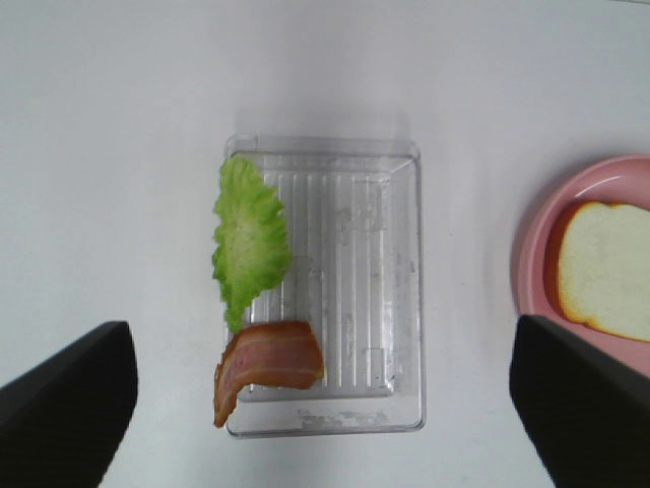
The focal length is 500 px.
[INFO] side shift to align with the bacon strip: Left 3.1 centimetres.
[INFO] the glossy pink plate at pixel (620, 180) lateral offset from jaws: Right 24.3 centimetres.
